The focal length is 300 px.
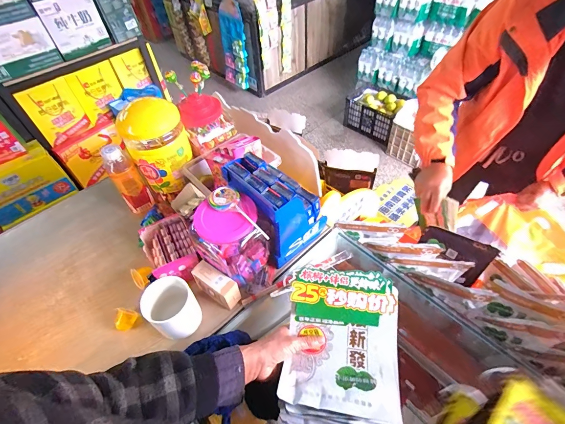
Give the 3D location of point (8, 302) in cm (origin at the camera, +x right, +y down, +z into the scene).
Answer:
(-59.8, 19.8, 64.4)

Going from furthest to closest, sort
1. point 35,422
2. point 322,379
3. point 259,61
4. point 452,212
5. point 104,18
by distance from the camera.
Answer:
point 259,61 → point 104,18 → point 452,212 → point 322,379 → point 35,422

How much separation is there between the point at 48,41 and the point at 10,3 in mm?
187

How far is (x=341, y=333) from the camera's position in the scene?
1.737 ft

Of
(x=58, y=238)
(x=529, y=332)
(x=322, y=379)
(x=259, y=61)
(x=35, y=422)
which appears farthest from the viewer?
(x=259, y=61)

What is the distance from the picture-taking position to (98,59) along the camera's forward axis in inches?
67.23

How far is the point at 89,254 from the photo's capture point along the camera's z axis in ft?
2.362

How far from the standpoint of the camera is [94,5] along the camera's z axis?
1.532m

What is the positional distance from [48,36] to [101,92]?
0.389 meters

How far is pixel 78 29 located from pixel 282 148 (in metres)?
1.485

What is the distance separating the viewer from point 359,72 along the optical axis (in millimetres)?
2471

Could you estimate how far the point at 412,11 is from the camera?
2.112 metres

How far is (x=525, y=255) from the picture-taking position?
4.019 feet

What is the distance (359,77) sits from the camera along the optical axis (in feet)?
8.154

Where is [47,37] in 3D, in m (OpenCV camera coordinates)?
(-1.170, -0.870, 1.464)

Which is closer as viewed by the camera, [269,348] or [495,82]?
[269,348]

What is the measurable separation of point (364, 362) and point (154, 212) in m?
0.578

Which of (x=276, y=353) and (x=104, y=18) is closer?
(x=276, y=353)

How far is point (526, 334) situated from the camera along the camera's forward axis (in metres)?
0.572

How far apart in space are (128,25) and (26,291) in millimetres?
1577

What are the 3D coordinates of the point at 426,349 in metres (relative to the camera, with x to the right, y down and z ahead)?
(0.385, 0.368, 0.821)

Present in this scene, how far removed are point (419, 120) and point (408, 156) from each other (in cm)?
126.0

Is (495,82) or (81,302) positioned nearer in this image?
(81,302)
